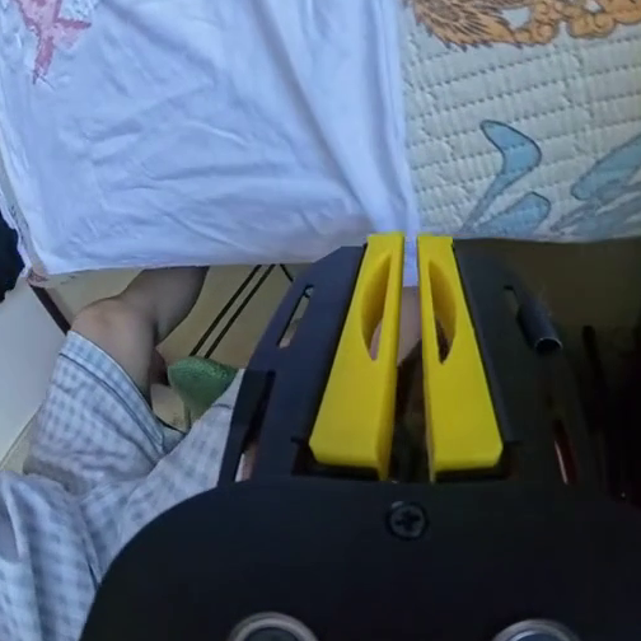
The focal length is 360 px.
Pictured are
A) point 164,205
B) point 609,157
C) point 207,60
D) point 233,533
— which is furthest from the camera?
point 164,205

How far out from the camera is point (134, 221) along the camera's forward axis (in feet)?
1.150

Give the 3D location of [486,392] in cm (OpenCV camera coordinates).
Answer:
(3.3, 1.6, 6.8)

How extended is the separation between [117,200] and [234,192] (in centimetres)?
17.3

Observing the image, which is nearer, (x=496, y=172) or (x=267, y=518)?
(x=267, y=518)

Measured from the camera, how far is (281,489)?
0.058 meters

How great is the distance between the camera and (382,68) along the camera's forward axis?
0.151 meters

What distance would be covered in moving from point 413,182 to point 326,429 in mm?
169

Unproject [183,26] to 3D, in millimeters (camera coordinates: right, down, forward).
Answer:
(-103, -182, 179)

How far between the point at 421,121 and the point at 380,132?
0.024 meters

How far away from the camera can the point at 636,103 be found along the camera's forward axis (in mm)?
107

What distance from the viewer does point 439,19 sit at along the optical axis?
0.125m

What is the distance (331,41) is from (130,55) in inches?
6.92

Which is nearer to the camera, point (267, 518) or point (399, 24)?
point (267, 518)

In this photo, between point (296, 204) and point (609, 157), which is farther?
point (296, 204)

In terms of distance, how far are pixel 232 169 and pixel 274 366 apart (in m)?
0.205

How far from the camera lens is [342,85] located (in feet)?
0.548

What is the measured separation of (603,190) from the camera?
152mm

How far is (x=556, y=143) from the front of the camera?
0.468 ft

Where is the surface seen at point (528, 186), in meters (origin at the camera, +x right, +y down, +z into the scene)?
(0.117, -0.074, 0.168)

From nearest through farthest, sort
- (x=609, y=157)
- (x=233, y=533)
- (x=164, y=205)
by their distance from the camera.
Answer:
(x=233, y=533) < (x=609, y=157) < (x=164, y=205)

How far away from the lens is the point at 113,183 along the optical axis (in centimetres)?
32.5

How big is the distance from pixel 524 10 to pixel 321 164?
14.8cm
